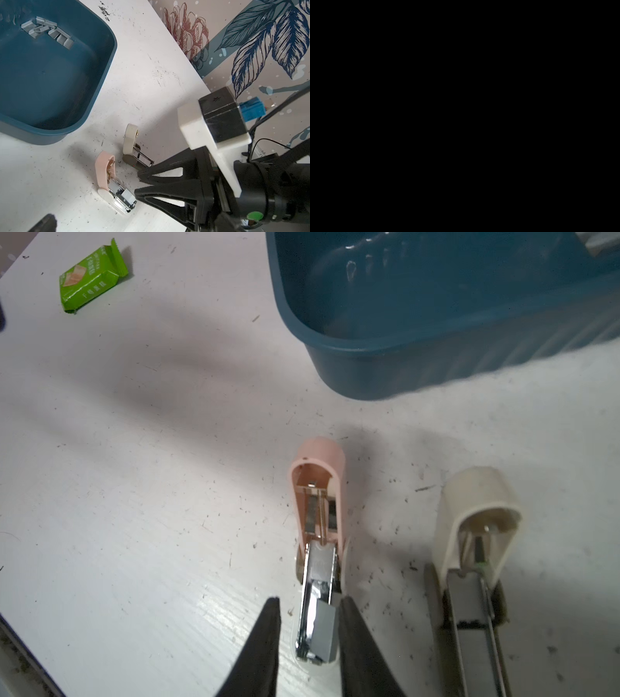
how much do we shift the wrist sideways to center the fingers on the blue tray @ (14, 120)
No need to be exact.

11 cm to the left.

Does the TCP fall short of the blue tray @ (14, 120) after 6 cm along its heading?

Yes.

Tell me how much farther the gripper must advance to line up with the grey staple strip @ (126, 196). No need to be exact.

11 cm.

